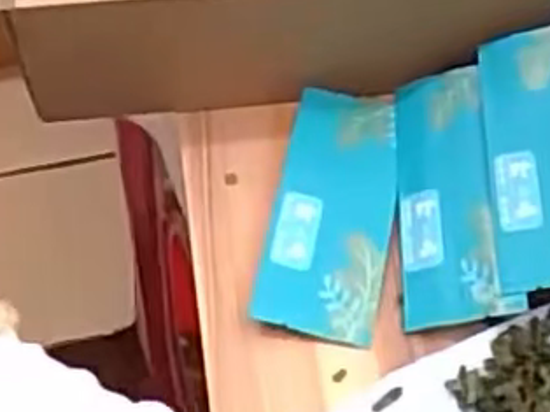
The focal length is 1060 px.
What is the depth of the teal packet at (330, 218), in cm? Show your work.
Opposite edges: (350, 95), (306, 336)
Actual size: about 11.6 cm
Apparent size = sqrt((350 - 306)^2 + (336 - 95)^2) = 245 px
Distance = focal length * actual size / apparent size = 1060 * 11.6 / 245 = 50.2 cm
